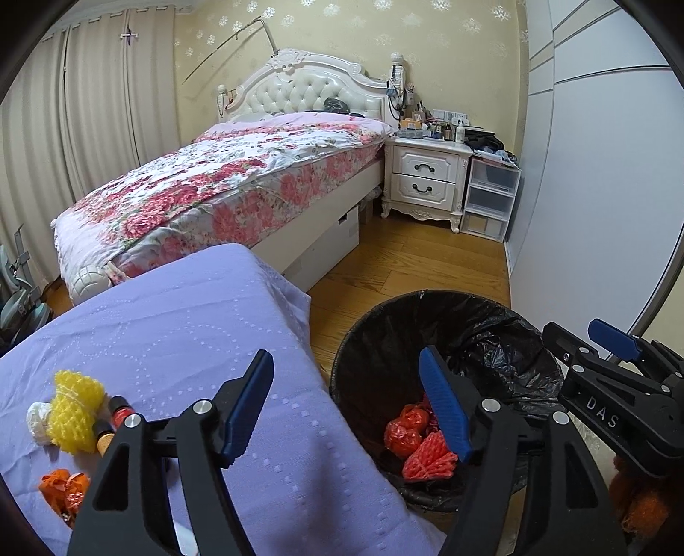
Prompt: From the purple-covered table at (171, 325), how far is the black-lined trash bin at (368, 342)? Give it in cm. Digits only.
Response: 21.8

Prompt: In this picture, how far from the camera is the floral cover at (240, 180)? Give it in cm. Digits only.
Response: 63.6

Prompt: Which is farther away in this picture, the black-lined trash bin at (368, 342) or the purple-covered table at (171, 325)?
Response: black-lined trash bin

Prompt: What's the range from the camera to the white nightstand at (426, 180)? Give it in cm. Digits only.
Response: 147.2

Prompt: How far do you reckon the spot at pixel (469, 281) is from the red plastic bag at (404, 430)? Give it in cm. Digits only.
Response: 112.7

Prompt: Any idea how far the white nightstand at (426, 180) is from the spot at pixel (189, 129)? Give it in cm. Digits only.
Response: 280.9

